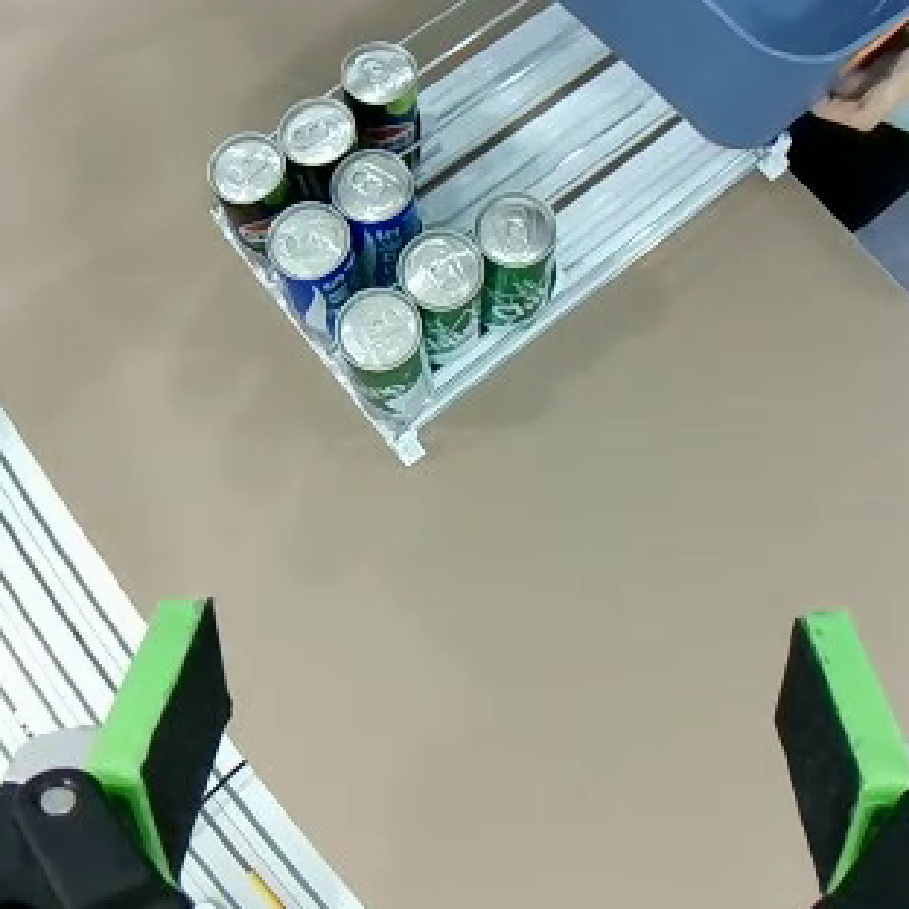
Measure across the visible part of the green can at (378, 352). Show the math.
Physical span: about 4.6 cm
Edges: (342, 359), (420, 346)
Apparent span = sqrt((420 - 342)^2 + (359 - 346)^2) = 79 px
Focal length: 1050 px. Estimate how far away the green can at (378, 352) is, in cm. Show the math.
Distance from the camera = focal length * physical span / apparent span = 1050 * 4.6 / 79 = 61.1 cm
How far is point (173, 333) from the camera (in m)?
0.77
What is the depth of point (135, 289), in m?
0.78
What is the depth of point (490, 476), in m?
0.73
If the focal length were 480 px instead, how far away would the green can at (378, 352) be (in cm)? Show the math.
Distance from the camera = focal length * physical span / apparent span = 480 * 4.6 / 79 = 27.9 cm
